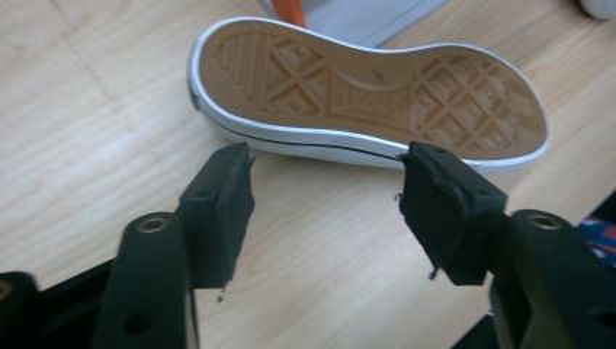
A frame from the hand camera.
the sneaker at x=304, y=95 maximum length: 22 centimeters
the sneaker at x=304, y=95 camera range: 17 centimeters
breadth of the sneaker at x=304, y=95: 7 centimeters
